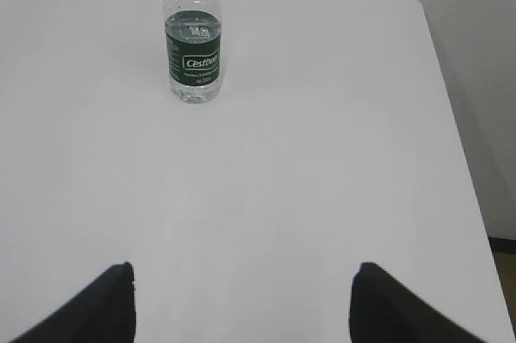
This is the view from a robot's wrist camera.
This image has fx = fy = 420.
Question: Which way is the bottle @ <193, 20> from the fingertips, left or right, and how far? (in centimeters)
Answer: 4.0 centimeters left

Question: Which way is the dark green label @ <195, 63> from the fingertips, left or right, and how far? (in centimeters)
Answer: 4.2 centimeters left

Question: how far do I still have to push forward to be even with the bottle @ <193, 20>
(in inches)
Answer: 13.6 inches

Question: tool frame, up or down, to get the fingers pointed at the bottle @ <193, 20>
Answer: up

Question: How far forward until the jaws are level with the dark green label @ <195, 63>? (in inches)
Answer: 14.1 inches

